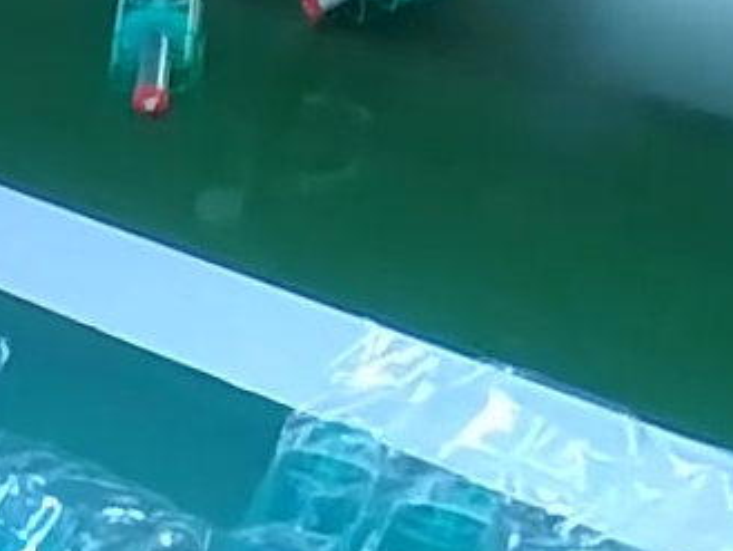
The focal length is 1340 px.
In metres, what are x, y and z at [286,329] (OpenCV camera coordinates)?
(-0.028, 0.018, 0.462)

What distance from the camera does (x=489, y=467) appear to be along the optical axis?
0.419m

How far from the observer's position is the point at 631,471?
418 mm

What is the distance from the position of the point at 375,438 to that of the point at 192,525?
66 millimetres

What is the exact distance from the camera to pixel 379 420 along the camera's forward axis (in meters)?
0.429

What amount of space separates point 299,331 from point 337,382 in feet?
0.102

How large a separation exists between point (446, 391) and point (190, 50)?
0.640 ft

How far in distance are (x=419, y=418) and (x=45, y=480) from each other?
0.398ft

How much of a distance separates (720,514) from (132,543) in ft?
0.582

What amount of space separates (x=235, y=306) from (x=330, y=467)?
0.095 m

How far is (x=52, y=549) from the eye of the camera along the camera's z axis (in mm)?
401

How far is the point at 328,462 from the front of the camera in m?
0.412

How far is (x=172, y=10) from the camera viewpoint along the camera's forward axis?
1.816 ft

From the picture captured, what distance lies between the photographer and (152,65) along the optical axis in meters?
0.535

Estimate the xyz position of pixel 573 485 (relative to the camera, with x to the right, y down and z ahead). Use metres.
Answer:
(0.063, 0.064, 0.416)

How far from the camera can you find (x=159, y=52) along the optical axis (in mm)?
540

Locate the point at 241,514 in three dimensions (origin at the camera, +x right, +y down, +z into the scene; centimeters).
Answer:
(-3.8, 7.2, 40.0)

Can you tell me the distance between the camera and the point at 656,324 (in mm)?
1101
